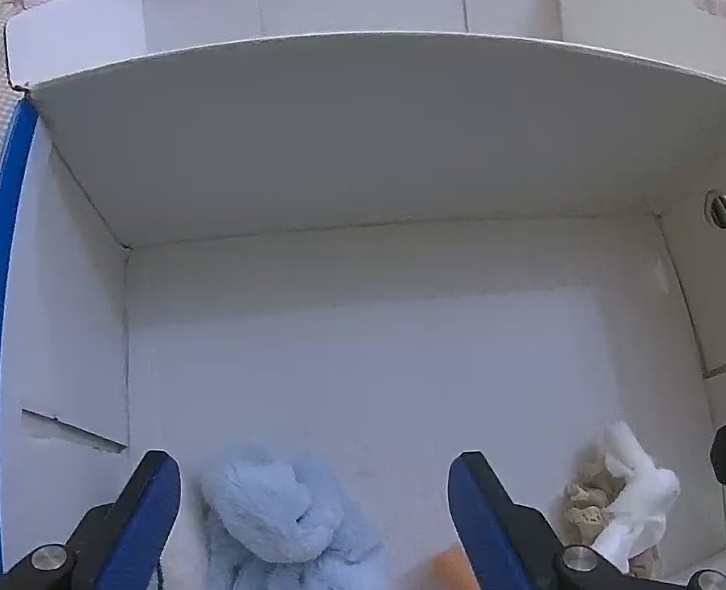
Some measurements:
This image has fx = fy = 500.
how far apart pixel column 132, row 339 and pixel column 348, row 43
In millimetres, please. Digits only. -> 172
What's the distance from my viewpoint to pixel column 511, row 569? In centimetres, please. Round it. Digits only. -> 7
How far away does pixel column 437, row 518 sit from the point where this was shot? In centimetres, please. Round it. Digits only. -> 21
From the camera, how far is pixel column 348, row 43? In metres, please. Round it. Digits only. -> 0.15
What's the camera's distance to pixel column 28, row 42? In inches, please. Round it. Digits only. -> 6
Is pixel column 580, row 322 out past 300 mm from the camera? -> Nope
